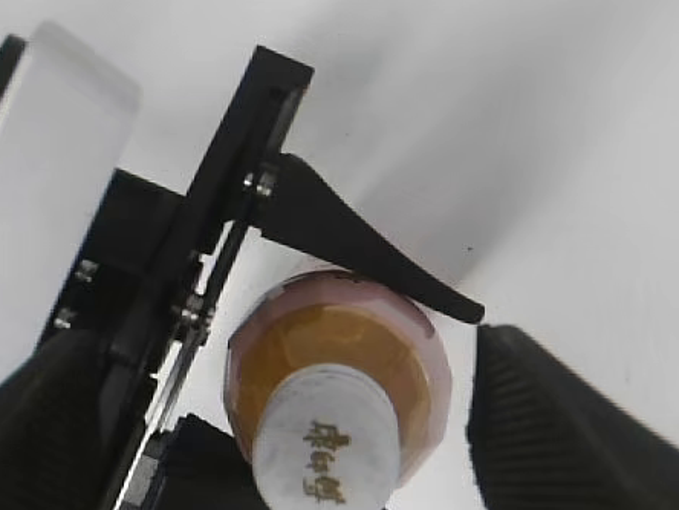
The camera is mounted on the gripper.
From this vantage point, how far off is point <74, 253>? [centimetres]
About 12.9 centimetres from the camera.
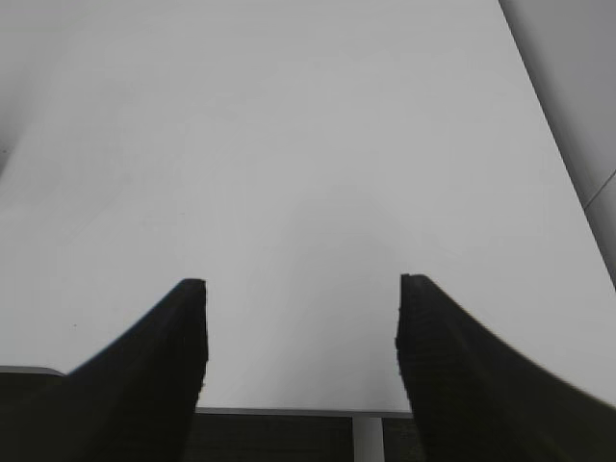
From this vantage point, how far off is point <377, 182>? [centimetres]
About 44.2 centimetres from the camera.
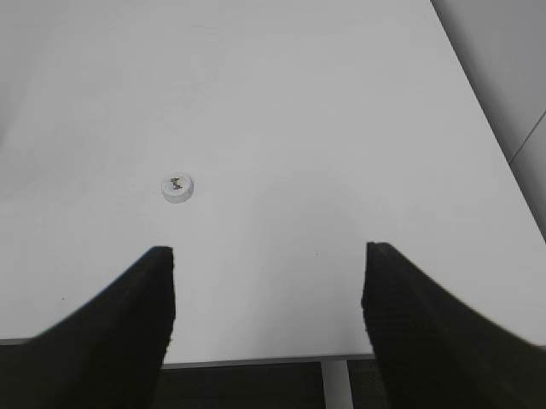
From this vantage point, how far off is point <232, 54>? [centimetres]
About 53.3 centimetres from the camera.
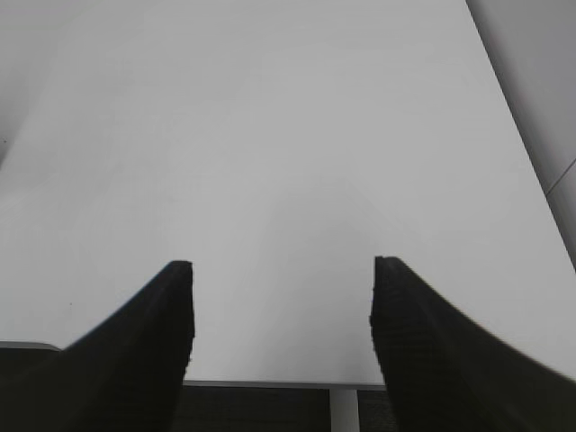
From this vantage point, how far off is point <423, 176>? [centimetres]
About 44.0 centimetres from the camera.
